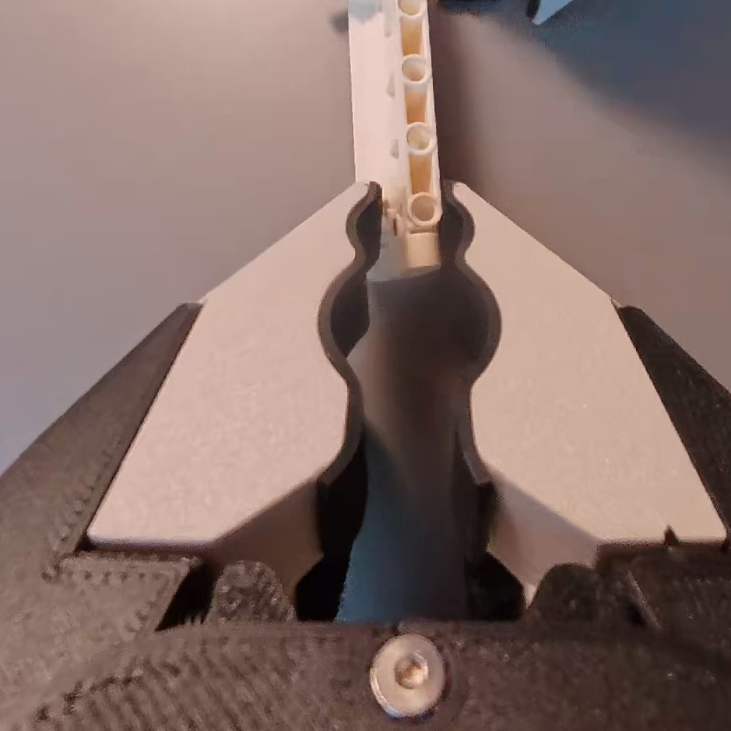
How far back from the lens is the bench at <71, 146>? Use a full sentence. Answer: Looking through the camera, the bench at <71, 146> is about 0.166 m away.
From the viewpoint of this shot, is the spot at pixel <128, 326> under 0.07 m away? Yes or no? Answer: no
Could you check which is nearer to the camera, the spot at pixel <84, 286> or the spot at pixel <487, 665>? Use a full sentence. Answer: Between the spot at pixel <84, 286> and the spot at pixel <487, 665>, the one more in the foreground is the spot at pixel <487, 665>.
